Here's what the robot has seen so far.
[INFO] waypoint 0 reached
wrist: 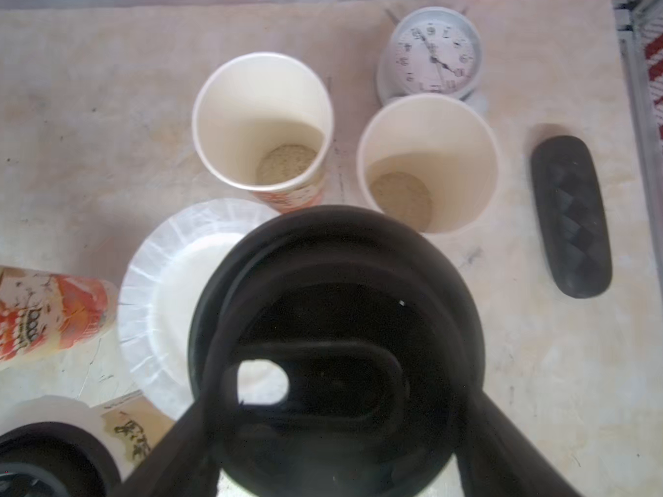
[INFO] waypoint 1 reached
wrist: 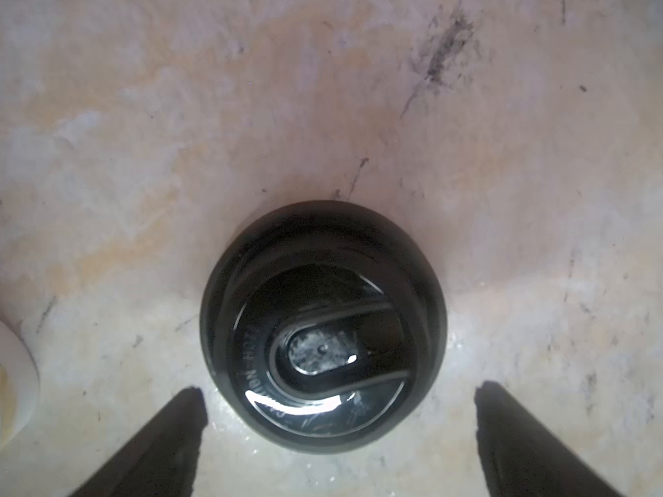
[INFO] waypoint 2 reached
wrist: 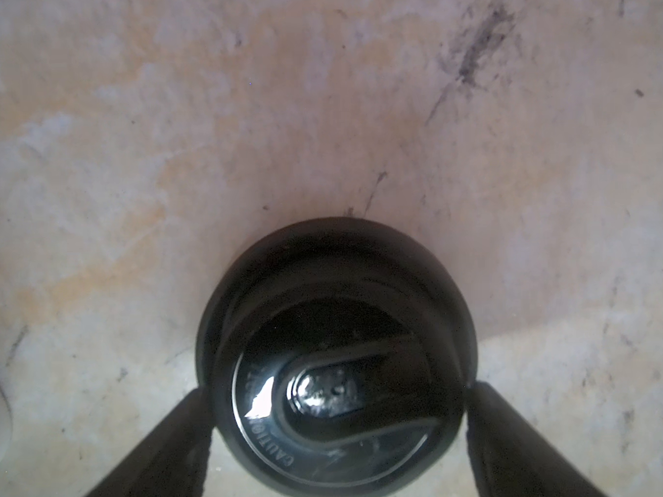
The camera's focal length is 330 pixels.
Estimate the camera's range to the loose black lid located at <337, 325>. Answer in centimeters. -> About 9.0 centimetres.
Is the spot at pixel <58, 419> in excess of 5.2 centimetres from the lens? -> Yes.
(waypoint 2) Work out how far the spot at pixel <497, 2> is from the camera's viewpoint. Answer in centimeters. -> About 8.5 centimetres.
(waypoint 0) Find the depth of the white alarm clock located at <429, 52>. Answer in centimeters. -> About 34.5 centimetres.
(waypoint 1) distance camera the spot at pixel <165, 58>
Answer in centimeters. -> About 10.5 centimetres.
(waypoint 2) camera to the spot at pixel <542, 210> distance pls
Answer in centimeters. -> About 10.1 centimetres.
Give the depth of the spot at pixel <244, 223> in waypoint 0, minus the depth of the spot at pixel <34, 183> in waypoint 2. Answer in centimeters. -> 9.8 centimetres.
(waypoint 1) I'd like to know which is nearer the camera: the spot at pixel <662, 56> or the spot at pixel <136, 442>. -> The spot at pixel <136, 442>.
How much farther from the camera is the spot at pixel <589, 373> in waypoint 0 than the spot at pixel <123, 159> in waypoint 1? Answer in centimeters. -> 23.7 centimetres.
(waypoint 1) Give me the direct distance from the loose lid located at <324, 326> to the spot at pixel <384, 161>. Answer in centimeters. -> About 5.6 centimetres.
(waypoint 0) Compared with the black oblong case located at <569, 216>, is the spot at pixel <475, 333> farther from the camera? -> No.
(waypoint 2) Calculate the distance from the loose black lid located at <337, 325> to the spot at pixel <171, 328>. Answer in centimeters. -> About 5.9 centimetres.
